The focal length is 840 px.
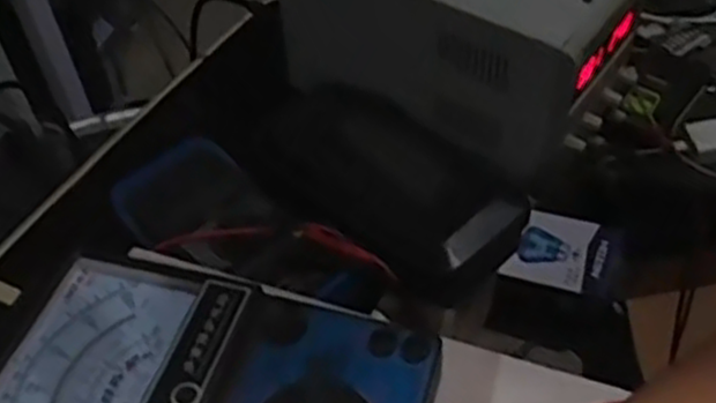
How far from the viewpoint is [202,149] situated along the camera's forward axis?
25.80 inches

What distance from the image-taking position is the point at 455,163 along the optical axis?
63.1 centimetres

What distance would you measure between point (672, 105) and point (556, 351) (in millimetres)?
296

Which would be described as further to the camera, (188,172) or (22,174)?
(22,174)

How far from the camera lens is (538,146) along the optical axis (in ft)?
2.06

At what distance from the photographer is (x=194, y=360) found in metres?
0.32

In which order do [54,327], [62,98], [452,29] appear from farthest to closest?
[62,98], [452,29], [54,327]

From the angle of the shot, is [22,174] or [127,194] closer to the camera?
[127,194]

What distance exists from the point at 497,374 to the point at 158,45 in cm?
114.6

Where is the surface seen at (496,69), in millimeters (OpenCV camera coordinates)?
(99, -94, 600)

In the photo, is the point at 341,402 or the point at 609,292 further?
the point at 609,292

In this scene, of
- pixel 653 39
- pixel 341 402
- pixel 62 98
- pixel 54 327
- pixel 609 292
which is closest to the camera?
pixel 341 402

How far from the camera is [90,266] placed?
0.36 m

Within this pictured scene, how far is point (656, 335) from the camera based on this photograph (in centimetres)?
81.2

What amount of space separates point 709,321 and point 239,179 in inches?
19.69

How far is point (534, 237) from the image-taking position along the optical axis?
2.928 feet

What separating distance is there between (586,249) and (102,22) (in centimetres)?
90.0

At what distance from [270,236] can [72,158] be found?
0.39 metres

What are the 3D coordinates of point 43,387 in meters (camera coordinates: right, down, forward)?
(-0.120, 0.071, 0.327)

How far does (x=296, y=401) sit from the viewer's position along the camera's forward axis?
0.32m

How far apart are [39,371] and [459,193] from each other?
1.144 feet

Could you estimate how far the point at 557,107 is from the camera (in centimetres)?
59.6

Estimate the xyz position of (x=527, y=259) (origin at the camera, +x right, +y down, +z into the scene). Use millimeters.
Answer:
(178, 61, 885)
